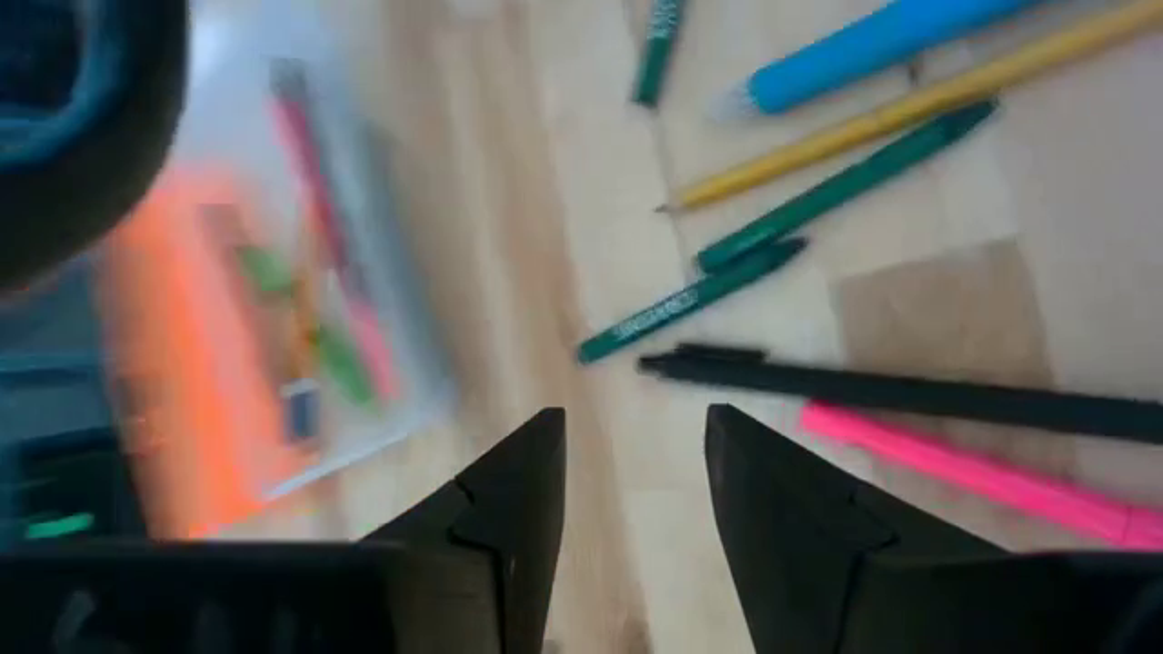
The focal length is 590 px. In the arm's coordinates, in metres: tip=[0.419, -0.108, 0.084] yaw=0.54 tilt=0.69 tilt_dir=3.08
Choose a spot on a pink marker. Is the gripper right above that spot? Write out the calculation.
Pink marker: at (1096, 516)
Spot straight below the gripper: (774, 400)
Offset right in the image ≈ 0.075 m
Offset up in the image ≈ -0.023 m
Image right, in the arm's axes = (cos(yaw), sin(yaw)) = (cos(0.54), sin(0.54)) = (0.858, 0.514)
Image up, in the arm's axes = (-sin(yaw), cos(yaw)) = (-0.514, 0.858)
Move = offset right × image right + offset up × image up = 0.075 × (0.858, 0.514) + (-0.023) × (-0.514, 0.858) = (0.076, 0.019) m
Goal = tip + move = (0.419, -0.108) + (0.076, 0.019) = (0.495, -0.089) m
Length of the move = √(0.076² + 0.019²) = 0.078 m
Lined up (within 0.02 m)? 0.078 ≥ 0.02, so no
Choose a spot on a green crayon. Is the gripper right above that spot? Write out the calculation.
Green crayon: at (769, 257)
Spot straight below the gripper: (774, 400)
Offset right in the image ≈ 0.000 m
Offset up in the image ≈ 0.043 m
Image right, in the arm's axes = (cos(yaw), sin(yaw)) = (cos(0.54), sin(0.54)) = (0.858, 0.514)
Image up, in the arm's axes = (-sin(yaw), cos(yaw)) = (-0.514, 0.858)
Move = offset right × image right + offset up × image up = 0.000 × (0.858, 0.514) + 0.043 × (-0.514, 0.858) = (-0.022, 0.037) m
Goal = tip + move = (0.419, -0.108) + (-0.022, 0.037) = (0.397, -0.071) m
Length of the move = √((-0.022)² + 0.037²) = 0.043 m
Lined up (within 0.02 m)? 0.043 ≥ 0.02, so no
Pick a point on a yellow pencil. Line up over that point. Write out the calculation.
Yellow pencil: at (1003, 71)
Spot straight below the gripper: (774, 400)
Offset right in the image ≈ 0.058 m
Offset up in the image ≈ 0.083 m
Image right, in the arm's axes = (cos(yaw), sin(yaw)) = (cos(0.54), sin(0.54)) = (0.858, 0.514)
Image up, in the arm's axes = (-sin(yaw), cos(yaw)) = (-0.514, 0.858)
Move = offset right × image right + offset up × image up = 0.058 × (0.858, 0.514) + 0.083 × (-0.514, 0.858) = (0.007, 0.101) m
Goal = tip + move = (0.419, -0.108) + (0.007, 0.101) = (0.426, -0.007) m
Length of the move = √(0.007² + 0.101²) = 0.101 m
Lined up already (within 0.02 m)? 0.101 ≥ 0.02, so no
